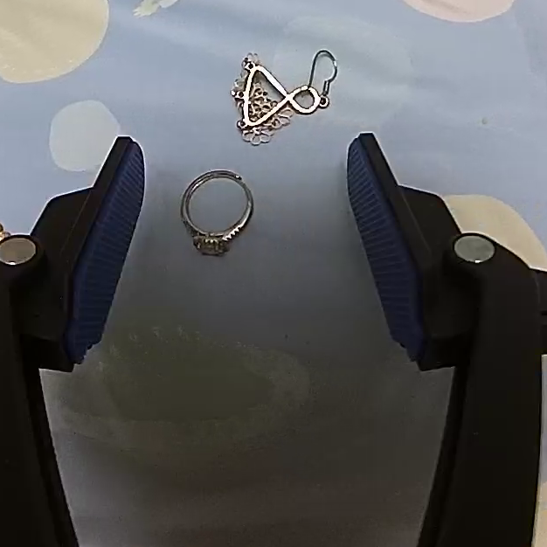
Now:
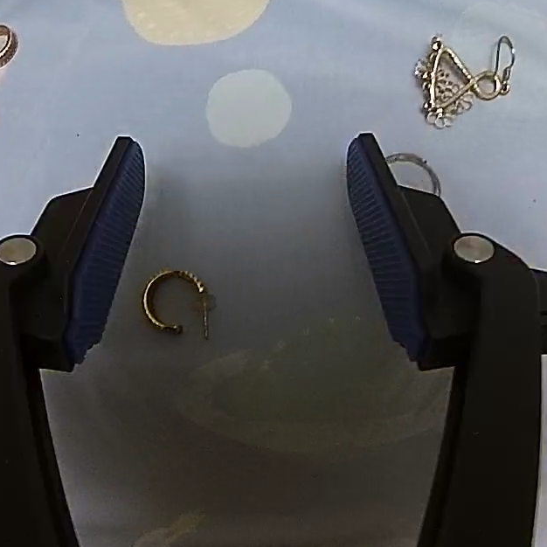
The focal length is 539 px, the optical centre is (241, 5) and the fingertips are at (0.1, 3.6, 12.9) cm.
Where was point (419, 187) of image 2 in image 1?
[236, 203]
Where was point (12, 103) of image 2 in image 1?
out of view
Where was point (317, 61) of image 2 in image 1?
[144, 88]
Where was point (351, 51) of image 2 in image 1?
[174, 77]
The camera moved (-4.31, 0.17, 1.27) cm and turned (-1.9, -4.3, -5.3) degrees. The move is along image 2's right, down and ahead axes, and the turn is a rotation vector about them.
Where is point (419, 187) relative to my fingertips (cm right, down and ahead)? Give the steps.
In image 1: (236, 203)
Lens distortion: too large to triangulate
Estimated depth ≈ 13.1 cm
Right of the camera ≈ 4.7 cm
Down from the camera ≈ 4.8 cm
Offset = (right, down, depth) − fingertips = (4.7, 4.8, 13.1) − (0.1, 3.6, 12.9) = (4.6, 1.2, 0.2) cm
Is that point where the fingertips would close? maybe
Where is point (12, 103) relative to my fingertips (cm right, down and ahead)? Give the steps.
In image 1: out of view, so can't triangulate
Estimated depth ≈ 16.7 cm
Right of the camera ≈ -7.7 cm
Down from the camera ≈ 3.3 cm
Offset = (right, down, depth) − fingertips = (-7.7, 3.3, 16.7) − (0.1, 3.6, 12.9) = (-7.8, -0.3, 3.8) cm
Is that point where the fingertips would close? no
